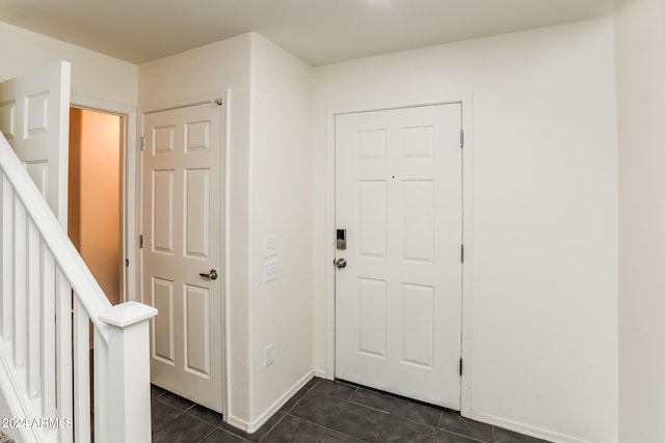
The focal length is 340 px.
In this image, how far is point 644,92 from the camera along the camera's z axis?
1530mm

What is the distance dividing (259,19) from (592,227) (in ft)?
7.11

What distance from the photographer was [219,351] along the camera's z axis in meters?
2.21

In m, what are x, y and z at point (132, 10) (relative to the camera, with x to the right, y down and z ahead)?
(-1.05, -1.11, 1.81)

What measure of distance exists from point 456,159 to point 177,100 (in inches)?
74.5

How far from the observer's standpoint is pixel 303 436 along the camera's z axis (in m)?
2.03

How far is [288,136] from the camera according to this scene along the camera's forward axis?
2.38 meters

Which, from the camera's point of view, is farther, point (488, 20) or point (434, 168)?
point (434, 168)

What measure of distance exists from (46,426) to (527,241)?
2407 millimetres

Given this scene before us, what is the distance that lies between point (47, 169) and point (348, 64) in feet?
6.27

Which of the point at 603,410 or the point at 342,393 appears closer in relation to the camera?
the point at 603,410

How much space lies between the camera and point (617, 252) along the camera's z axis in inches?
72.8

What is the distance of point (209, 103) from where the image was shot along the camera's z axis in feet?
7.22

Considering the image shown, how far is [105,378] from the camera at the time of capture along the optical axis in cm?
112

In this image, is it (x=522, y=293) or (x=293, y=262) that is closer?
(x=522, y=293)

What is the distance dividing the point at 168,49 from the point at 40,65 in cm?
73

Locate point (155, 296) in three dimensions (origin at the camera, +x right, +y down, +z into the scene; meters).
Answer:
(-1.29, 0.54, 2.51)

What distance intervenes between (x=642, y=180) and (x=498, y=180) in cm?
66

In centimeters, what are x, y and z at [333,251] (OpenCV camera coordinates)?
(0, 23, 260)

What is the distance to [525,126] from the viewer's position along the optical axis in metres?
2.02

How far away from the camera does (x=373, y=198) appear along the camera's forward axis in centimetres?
245
